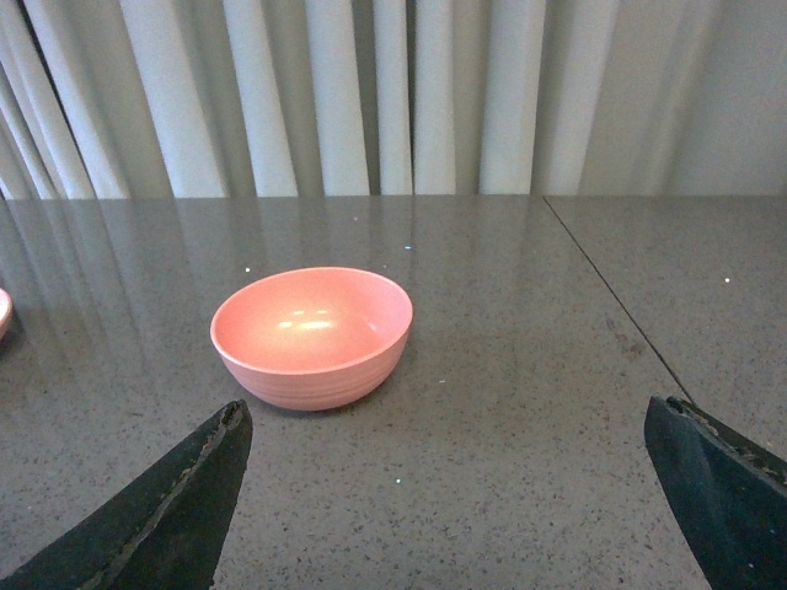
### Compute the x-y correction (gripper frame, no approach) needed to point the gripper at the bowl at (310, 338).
The sideways and vertical offset from the gripper's axis to the bowl at (310, 338) is 7.5 cm left and 15.1 cm down.

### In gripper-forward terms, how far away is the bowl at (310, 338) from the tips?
Along the gripper's pointing direction, the bowl at (310, 338) lies ahead of the fingertips by 24.6 cm.

